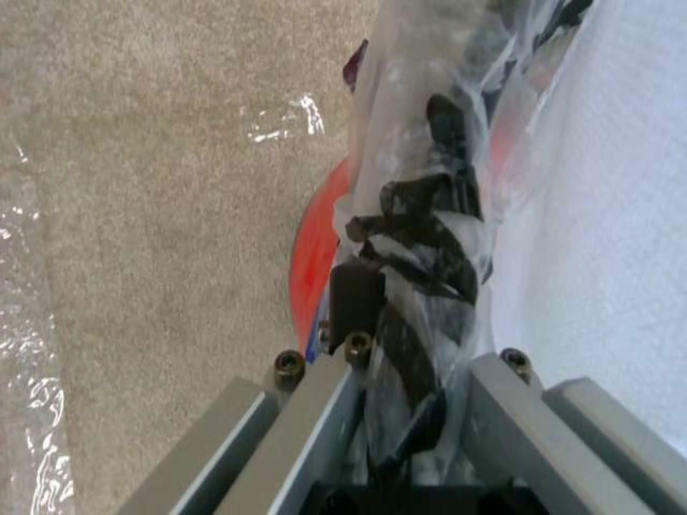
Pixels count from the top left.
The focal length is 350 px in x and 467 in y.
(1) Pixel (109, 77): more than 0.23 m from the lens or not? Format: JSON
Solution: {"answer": true}
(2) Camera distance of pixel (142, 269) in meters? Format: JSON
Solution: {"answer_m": 0.359}
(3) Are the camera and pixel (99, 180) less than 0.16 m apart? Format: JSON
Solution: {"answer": false}
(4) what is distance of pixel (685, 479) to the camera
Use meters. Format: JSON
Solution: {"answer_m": 0.063}
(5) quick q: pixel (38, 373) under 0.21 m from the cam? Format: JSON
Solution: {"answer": false}
